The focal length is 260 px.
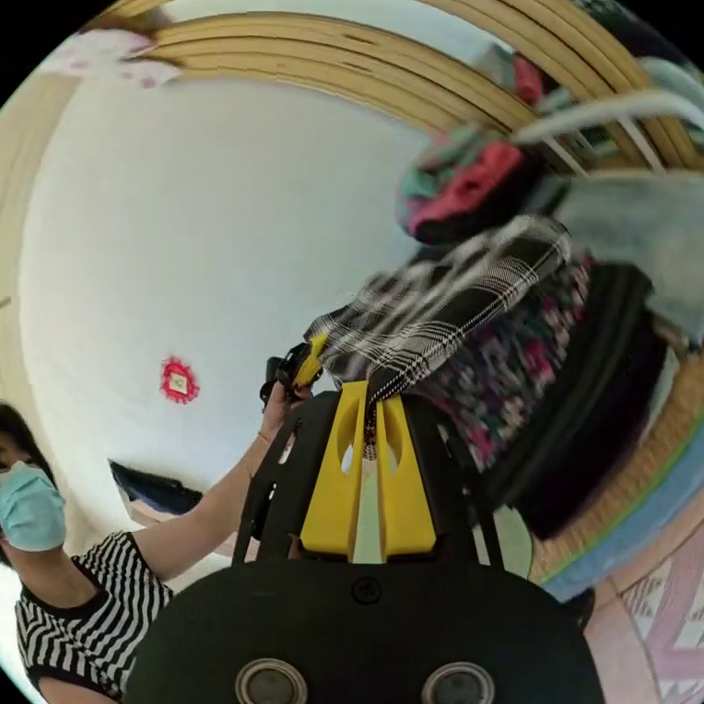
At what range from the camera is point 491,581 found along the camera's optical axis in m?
0.035

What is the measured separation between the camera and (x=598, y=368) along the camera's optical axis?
143mm

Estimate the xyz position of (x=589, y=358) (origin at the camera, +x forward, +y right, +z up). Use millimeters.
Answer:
(148, 183, 2)

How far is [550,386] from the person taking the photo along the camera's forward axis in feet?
0.563

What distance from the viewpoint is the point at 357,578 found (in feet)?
0.132

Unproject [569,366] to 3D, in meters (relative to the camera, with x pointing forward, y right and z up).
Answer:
(0.163, 0.174, -0.005)

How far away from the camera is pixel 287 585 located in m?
0.039

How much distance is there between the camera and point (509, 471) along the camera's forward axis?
174 millimetres

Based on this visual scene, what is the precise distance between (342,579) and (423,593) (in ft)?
0.057

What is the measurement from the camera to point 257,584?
3.9 cm

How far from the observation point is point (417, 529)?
56mm

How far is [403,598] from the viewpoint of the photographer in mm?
35

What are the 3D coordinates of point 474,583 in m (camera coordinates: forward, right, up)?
(0.036, 0.025, -0.048)
